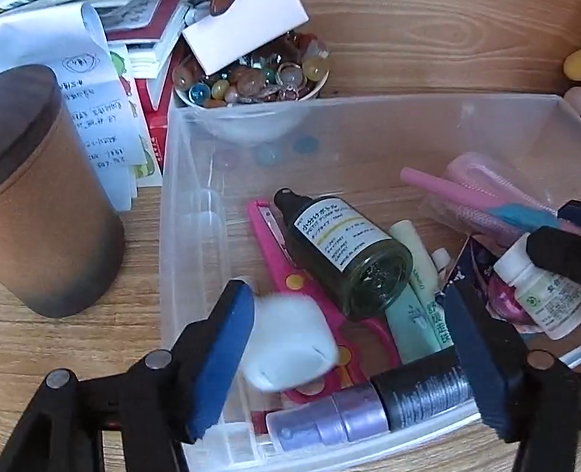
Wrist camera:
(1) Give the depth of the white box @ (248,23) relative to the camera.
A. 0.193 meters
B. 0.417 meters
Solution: A. 0.193 meters
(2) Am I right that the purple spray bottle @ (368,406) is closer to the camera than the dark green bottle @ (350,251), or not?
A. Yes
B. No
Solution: A. Yes
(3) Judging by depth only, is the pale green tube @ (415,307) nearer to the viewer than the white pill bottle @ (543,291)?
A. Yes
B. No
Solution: B. No
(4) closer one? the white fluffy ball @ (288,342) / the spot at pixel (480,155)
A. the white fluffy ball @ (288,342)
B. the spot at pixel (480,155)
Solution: A. the white fluffy ball @ (288,342)
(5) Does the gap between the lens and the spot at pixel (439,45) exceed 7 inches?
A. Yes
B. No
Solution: A. Yes
